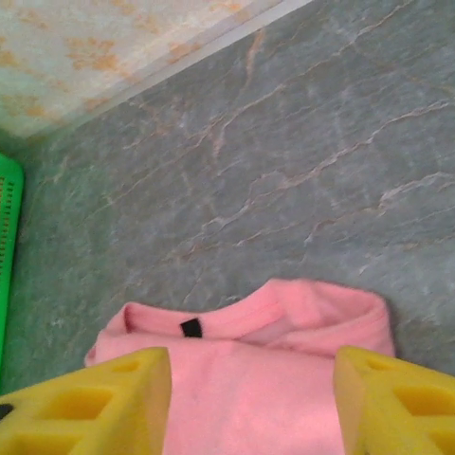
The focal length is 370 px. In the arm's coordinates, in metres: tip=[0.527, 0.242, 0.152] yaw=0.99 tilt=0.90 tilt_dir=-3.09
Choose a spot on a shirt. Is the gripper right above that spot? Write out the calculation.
Shirt: pixel (257, 318)
Where the gripper would land: (392, 337)
Gap right in the image ~ -0.084 m
Gap up in the image ~ 0.009 m
Image right, in the arm's axes = (cos(yaw), sin(yaw)) = (cos(0.99), sin(0.99)) = (0.549, 0.836)
Image up, in the arm's axes = (-sin(yaw), cos(yaw)) = (-0.836, 0.549)
Move = gap right * image right + gap up * image up = -0.084 * (0.549, 0.836) + 0.009 * (-0.836, 0.549) = (-0.054, -0.065) m
New position = tip + move = (0.527, 0.242) + (-0.054, -0.065) = (0.473, 0.177) m
Length of the move = sqrt((-0.054)**2 + (-0.065)**2) = 0.085 m
Lined up (within 0.02 m)? 0.085 >= 0.02, so no
